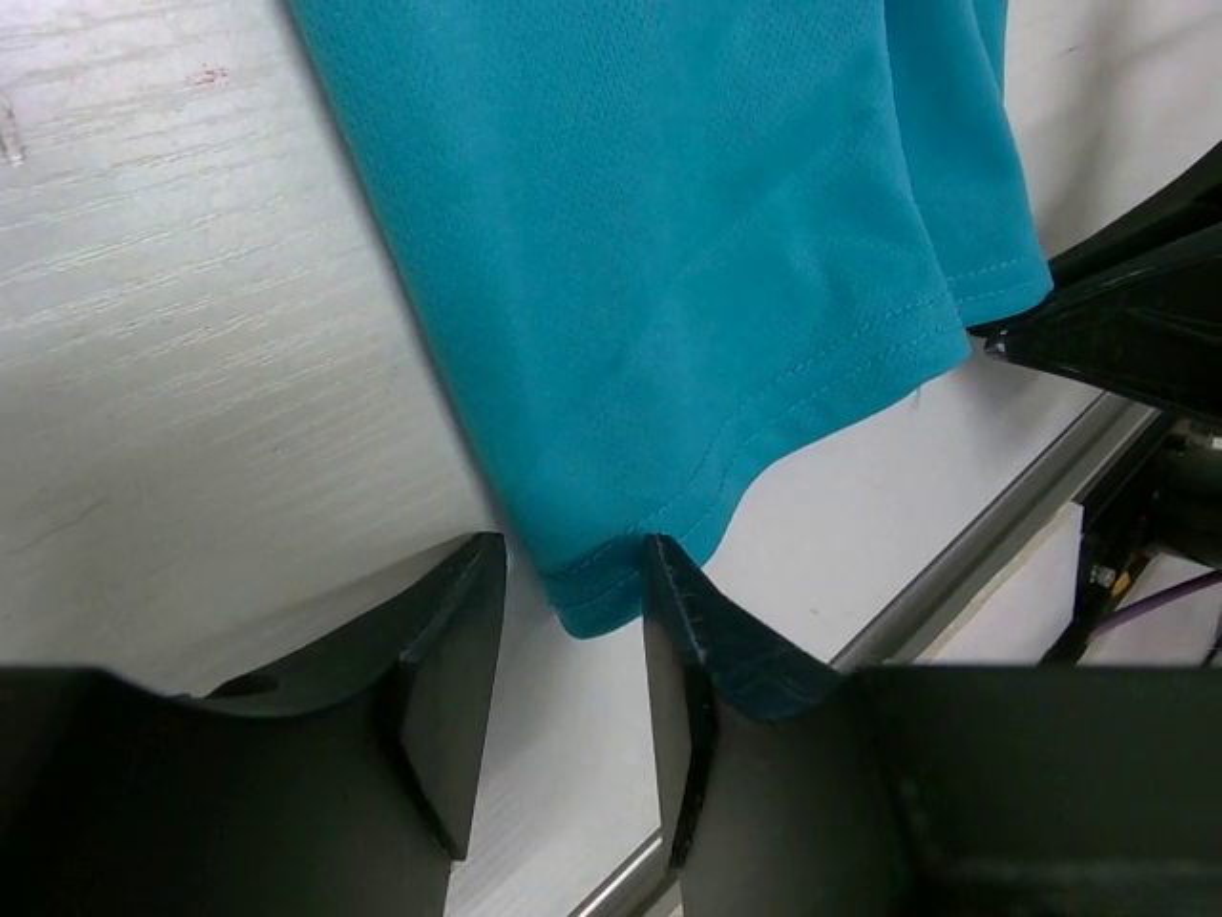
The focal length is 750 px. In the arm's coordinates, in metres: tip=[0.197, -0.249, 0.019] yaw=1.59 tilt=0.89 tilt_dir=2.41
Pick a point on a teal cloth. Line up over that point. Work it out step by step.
Teal cloth: pixel (694, 234)
Spot straight below the gripper: (569, 550)
Offset right in the picture ≈ 0.034 m
Offset up in the picture ≈ 0.060 m
Picture right, in the arm's axes = (cos(yaw), sin(yaw)) = (cos(1.59), sin(1.59)) = (-0.019, 1.000)
Picture up, in the arm's axes = (-sin(yaw), cos(yaw)) = (-1.000, -0.019)
Move = offset right · picture right + offset up · picture up = 0.034 · (-0.019, 1.000) + 0.060 · (-1.000, -0.019) = (-0.061, 0.033) m
Target = tip + move = (0.197, -0.249) + (-0.061, 0.033) = (0.136, -0.216) m
Length of the move = √((-0.061)² + 0.033²) = 0.069 m
Lined up already (within 0.02 m)? 0.069 ≥ 0.02, so no
